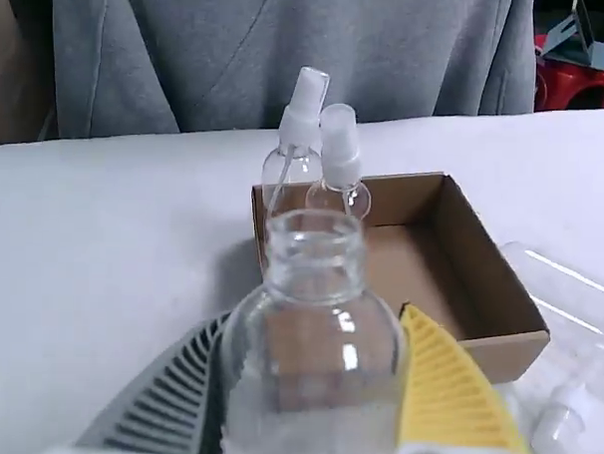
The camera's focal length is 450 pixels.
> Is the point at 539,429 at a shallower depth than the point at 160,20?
Yes.
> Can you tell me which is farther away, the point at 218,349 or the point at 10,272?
Looks like the point at 10,272.
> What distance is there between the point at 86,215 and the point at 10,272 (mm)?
It's about 72 millimeters.
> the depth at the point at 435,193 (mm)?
The depth is 357 millimeters.
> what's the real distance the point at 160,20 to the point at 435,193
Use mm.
I get 299 millimeters.
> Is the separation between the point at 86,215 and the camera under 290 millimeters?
No.
